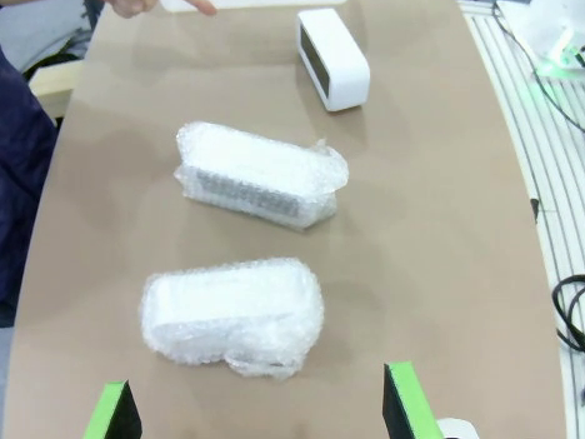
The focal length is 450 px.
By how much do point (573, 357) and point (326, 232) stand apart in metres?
0.409

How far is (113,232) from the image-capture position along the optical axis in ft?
1.592

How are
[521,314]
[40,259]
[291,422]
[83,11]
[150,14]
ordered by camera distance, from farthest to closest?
[83,11], [150,14], [40,259], [521,314], [291,422]

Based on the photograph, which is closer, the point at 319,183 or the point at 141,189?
the point at 319,183

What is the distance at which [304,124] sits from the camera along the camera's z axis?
55.0cm

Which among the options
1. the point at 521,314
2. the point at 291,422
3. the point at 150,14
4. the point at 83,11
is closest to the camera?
the point at 291,422

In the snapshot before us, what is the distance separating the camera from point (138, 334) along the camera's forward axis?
0.432 meters

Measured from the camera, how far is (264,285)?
0.371 m

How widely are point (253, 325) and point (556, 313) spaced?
0.469m

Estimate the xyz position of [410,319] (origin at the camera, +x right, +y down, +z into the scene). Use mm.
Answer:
(120, 99, 439)

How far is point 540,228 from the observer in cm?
63.6

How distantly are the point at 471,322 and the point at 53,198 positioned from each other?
1.655 feet

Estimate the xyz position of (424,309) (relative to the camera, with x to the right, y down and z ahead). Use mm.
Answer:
(136, 90, 445)

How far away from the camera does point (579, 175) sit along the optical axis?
684mm

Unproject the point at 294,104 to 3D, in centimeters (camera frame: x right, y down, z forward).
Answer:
(0.4, -14.6, 56.5)

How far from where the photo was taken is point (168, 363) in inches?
16.50

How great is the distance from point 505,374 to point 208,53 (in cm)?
55.5

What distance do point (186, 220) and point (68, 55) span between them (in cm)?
175.4

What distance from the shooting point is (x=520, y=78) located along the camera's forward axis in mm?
786

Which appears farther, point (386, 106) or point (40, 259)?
point (386, 106)

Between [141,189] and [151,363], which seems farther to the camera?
[141,189]

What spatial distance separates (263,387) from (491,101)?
1.549 feet

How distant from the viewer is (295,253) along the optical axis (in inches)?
18.60
